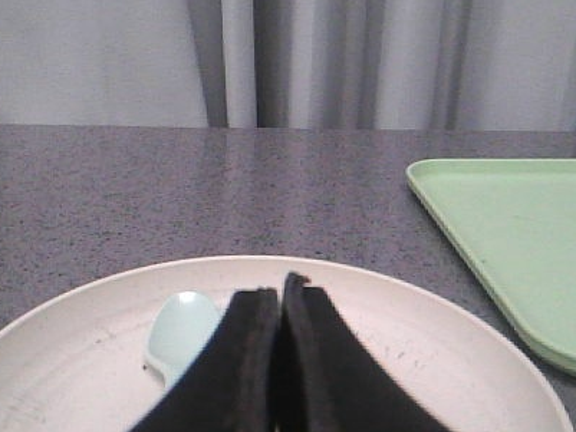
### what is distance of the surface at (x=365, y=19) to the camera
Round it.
About 64 cm.

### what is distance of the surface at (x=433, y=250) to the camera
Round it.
About 41 cm.

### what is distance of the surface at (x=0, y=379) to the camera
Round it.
About 25 cm.

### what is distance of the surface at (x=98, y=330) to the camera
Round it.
About 29 cm.

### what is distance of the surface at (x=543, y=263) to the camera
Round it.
About 39 cm.

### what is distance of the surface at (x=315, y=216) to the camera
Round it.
About 45 cm.

